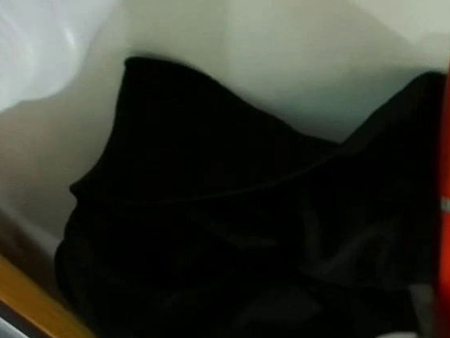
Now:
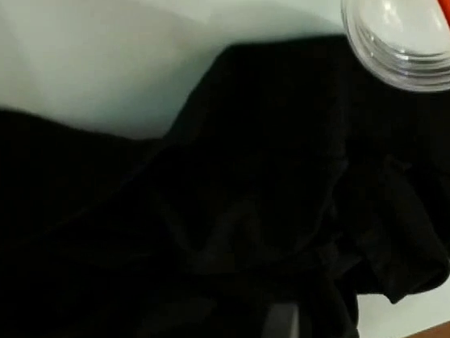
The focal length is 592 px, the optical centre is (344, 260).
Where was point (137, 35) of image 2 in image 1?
[341, 36]
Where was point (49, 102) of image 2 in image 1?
[232, 72]
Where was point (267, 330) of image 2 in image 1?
on the gripper
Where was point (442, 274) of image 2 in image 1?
out of view
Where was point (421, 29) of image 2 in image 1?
out of view
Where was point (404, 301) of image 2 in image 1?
out of view
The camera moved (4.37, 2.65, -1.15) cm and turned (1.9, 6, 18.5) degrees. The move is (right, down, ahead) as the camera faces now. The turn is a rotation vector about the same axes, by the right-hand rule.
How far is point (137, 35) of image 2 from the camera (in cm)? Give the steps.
Same point in image 1: (341, 36)
Lens distortion: small
Without the rotation = (341, 36) rotated by (-1.9, -6, -18.5) degrees = (212, 78)
Disparity in x = 212 − 137 = 75 px
Pixels from centre = 212 − 344 = -132 px
Depth = (focal length × move right − pixels from centre × move ahead) / disparity = (592 × 4.37 − (-132) × (-1.15)) / 75 = (2587.04 − 151.8) / 75 = 2435.24 / 75 = 32.5 cm
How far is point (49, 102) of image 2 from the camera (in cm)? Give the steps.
Same point in image 1: (232, 72)
Lens distortion: small
Without the rotation = (232, 72) rotated by (-1.9, -6, -18.5) degrees = (116, 144)
Disparity in x = 116 − 49 = 67 px
Pixels from centre = 116 − 344 = -228 px
Depth = (focal length × move right − pixels from centre × move ahead) / disparity = (592 × 4.37 − (-228) × (-1.15)) / 67 = (2587.04 − 262.2) / 67 = 2324.84 / 67 = 34.7 cm
